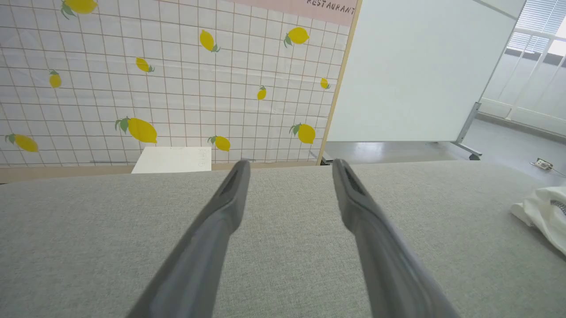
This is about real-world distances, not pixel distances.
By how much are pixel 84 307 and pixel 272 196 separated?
0.197 m

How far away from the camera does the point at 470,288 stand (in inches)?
7.62

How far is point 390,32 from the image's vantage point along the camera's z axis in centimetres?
100.1

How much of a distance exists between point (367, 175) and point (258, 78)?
521mm

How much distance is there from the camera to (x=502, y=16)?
1.156 metres

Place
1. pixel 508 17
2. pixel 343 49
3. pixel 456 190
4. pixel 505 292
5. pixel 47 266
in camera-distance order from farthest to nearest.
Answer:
1. pixel 508 17
2. pixel 343 49
3. pixel 456 190
4. pixel 505 292
5. pixel 47 266

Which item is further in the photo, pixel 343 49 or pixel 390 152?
pixel 390 152

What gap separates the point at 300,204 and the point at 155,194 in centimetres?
17.8

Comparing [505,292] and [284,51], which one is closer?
[505,292]

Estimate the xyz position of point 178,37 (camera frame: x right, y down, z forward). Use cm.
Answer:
(-29.9, -33.0, 62.3)

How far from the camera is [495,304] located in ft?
0.596

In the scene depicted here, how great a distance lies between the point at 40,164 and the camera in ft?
2.224

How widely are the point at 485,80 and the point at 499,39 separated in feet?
0.806

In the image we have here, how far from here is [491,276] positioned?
0.680ft

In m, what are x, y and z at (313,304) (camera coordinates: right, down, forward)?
(0.025, 0.120, 0.167)

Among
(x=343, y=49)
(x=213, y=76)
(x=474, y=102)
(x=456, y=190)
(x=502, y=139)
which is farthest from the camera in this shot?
(x=502, y=139)

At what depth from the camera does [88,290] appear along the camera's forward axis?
0.156m

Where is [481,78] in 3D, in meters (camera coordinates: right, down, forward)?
(1.273, -0.460, 1.330)

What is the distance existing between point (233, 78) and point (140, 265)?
0.641m

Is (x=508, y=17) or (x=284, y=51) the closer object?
(x=284, y=51)

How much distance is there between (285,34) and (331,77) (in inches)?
9.20

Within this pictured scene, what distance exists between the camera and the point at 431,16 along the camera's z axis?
102.4 centimetres

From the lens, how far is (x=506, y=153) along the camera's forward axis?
169.2 centimetres
